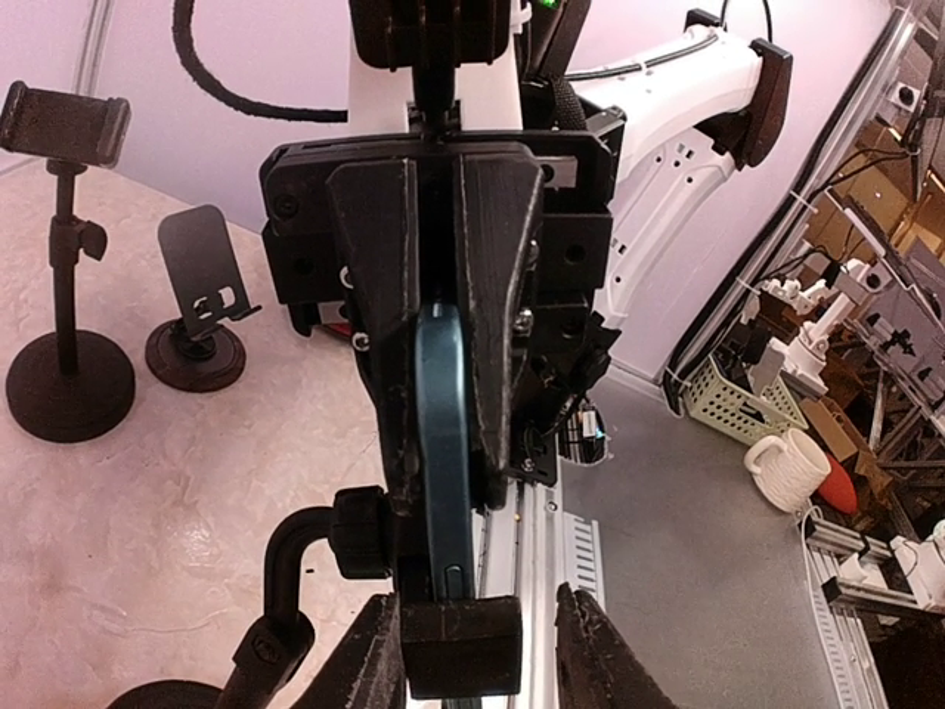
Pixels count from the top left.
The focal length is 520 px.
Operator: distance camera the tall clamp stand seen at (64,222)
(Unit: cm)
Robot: The camera is 24.6 cm from the tall clamp stand seen at (64,222).
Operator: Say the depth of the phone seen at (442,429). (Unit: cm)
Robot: Close to 8.2 cm.
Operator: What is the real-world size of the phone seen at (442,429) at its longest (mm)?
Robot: About 54 mm, I think.
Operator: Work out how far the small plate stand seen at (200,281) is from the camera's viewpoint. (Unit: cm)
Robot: That's 36.8 cm.
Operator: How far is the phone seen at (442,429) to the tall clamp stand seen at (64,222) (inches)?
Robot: About 12.3 in.
